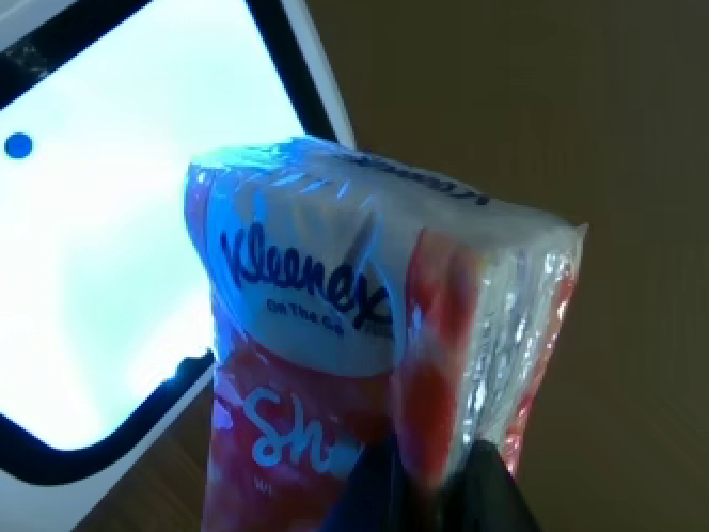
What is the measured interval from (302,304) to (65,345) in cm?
5.0

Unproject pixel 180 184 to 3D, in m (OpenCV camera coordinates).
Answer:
(-0.031, -0.015, 0.128)

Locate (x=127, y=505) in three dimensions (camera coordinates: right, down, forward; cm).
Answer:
(-7.5, 8.0, 24.7)

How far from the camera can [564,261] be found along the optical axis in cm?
9.0

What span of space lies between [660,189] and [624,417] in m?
0.15

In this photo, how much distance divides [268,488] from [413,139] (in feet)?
0.52

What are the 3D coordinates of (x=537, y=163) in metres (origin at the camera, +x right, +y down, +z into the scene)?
(0.063, -0.035, 0.231)

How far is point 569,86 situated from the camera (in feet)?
0.67

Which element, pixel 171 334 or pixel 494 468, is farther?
pixel 171 334

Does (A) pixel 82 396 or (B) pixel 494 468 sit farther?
(A) pixel 82 396

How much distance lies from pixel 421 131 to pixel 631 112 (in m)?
0.07

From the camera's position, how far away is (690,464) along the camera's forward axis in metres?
0.34

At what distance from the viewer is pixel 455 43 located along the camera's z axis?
208mm

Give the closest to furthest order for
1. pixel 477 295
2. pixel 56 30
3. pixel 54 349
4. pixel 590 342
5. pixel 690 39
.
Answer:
1. pixel 477 295
2. pixel 56 30
3. pixel 54 349
4. pixel 690 39
5. pixel 590 342

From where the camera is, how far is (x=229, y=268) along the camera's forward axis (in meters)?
0.10

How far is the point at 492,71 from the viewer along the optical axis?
21.1 cm

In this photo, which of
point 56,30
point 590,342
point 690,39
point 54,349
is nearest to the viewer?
point 56,30

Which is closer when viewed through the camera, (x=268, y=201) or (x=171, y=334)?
(x=268, y=201)

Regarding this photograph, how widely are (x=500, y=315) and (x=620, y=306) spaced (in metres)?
0.21

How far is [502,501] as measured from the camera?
74 millimetres

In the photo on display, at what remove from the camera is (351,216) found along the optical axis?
3.45 inches

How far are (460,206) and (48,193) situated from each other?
0.210 ft

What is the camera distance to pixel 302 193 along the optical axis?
9.1 centimetres
